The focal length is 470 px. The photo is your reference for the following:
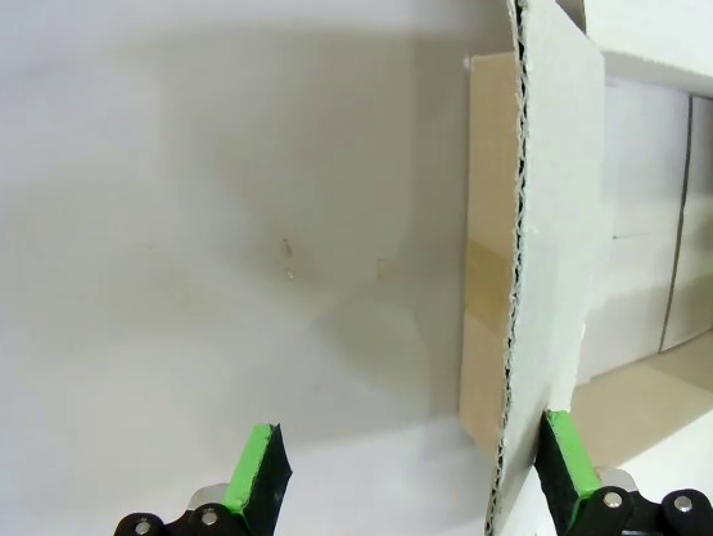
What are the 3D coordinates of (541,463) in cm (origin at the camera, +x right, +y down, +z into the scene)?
(5.8, 6.1, 13.0)

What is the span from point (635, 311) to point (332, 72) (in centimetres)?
31.1

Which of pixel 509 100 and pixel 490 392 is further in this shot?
pixel 490 392

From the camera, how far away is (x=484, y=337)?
274mm

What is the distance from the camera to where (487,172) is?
0.25 metres

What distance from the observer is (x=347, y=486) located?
31.5 cm

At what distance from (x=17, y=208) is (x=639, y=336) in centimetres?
46.9

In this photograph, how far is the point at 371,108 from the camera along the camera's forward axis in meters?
0.24

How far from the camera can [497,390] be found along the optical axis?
265 mm

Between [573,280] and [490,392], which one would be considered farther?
[490,392]

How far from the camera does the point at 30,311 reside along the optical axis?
214mm

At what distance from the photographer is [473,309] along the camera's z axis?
0.928 ft

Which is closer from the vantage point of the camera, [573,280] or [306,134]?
[573,280]

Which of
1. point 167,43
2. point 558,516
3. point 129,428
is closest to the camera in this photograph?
point 558,516

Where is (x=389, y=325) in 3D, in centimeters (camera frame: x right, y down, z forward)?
(2.0, 3.5, 28.3)

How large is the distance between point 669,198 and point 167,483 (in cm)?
44.2

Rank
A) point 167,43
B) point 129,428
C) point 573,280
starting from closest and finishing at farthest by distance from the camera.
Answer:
point 573,280 → point 167,43 → point 129,428

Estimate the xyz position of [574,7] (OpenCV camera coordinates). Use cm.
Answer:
(9.0, -11.1, 15.9)

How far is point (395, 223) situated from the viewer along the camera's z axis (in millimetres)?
264

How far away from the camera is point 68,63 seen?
186mm

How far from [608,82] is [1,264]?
39.3cm

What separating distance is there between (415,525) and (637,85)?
395 mm

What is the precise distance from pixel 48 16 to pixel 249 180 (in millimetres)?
144
